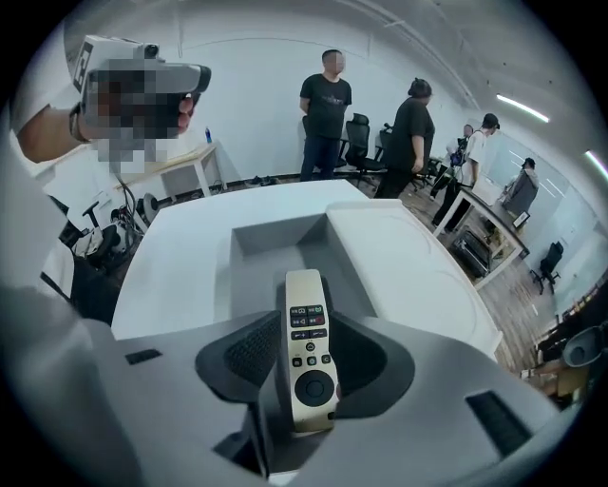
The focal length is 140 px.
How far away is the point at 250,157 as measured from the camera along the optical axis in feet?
6.422

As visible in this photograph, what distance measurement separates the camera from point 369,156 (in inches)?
99.54

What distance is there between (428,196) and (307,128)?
9.740ft

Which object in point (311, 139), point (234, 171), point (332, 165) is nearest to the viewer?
point (311, 139)

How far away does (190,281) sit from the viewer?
200 mm

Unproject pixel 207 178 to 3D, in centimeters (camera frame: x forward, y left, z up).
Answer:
(194.5, 150.5, 103.3)

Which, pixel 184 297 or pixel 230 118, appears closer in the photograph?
pixel 184 297

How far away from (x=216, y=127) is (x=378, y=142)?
286.3 cm

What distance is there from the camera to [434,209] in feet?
6.734

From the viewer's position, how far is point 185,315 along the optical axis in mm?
164

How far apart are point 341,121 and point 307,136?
38.1cm

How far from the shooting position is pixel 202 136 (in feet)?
4.873

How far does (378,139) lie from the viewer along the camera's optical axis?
228.1 cm

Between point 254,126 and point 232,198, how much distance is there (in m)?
2.061

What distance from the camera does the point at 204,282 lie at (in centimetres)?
20.0

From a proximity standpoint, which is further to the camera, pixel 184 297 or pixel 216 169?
pixel 216 169

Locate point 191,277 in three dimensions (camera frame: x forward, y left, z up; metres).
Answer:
(0.204, 0.186, -0.057)

